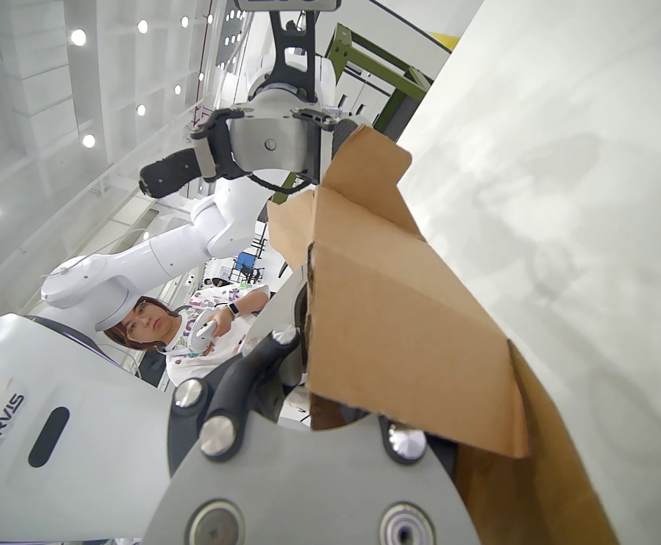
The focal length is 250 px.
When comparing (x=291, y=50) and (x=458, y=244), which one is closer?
(x=291, y=50)

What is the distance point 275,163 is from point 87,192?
5445 mm

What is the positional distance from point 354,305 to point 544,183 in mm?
245

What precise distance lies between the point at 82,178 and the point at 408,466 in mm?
5618

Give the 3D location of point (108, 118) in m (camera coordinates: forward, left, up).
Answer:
(3.610, 3.596, 2.483)

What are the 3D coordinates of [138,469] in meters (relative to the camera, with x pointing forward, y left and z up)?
(0.341, 0.277, -0.286)

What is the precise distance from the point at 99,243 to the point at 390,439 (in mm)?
5620

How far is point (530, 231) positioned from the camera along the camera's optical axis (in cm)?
21.3

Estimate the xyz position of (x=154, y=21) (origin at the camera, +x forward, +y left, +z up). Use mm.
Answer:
(3485, 2901, 4113)

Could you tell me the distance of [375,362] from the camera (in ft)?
0.22

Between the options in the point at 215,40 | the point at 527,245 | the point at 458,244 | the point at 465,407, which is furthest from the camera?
the point at 215,40

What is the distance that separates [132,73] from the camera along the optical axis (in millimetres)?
3613

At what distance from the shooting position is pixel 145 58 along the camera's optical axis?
3.70 metres

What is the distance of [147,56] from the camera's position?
12.165 feet

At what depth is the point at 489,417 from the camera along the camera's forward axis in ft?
0.23

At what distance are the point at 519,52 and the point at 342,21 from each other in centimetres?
122.3

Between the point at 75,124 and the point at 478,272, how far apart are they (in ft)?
17.98

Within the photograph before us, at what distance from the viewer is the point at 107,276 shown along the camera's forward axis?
1.437 ft

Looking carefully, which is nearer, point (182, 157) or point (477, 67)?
point (182, 157)

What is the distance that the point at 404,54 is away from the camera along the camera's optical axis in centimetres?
103.0

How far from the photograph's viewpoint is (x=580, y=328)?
0.17 meters

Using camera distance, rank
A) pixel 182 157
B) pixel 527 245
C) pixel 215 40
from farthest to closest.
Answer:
pixel 215 40
pixel 527 245
pixel 182 157

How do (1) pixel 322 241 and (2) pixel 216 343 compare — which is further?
(2) pixel 216 343
